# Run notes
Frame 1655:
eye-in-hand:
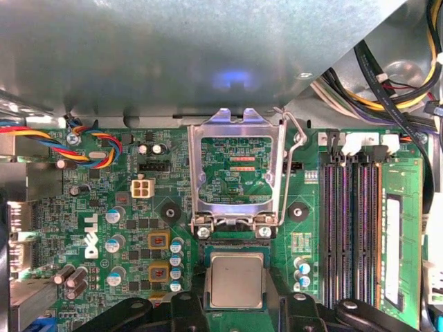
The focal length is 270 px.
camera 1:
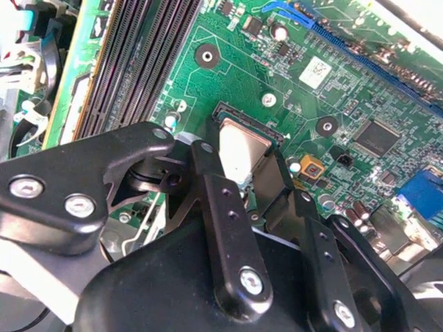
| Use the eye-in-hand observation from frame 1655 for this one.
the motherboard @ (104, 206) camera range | 161 mm |
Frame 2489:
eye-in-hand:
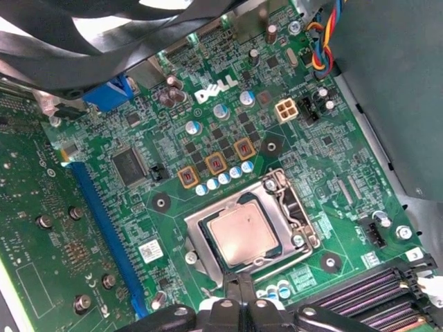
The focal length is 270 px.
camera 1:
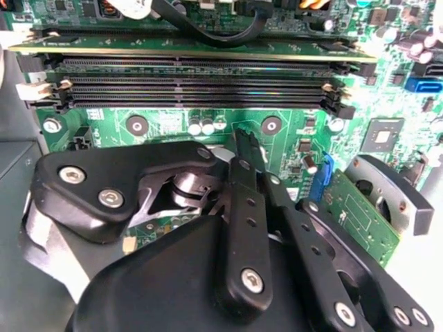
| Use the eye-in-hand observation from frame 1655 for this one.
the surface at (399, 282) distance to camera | 139 mm |
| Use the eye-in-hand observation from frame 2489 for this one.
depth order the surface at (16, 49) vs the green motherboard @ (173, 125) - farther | the green motherboard @ (173, 125) |
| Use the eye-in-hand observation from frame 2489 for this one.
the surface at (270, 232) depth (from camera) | 157 mm |
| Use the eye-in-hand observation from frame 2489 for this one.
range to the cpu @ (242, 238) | 158 mm |
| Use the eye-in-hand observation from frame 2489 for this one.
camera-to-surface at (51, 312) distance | 110 mm |
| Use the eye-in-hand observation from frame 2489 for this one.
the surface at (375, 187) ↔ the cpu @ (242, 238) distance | 82 mm |
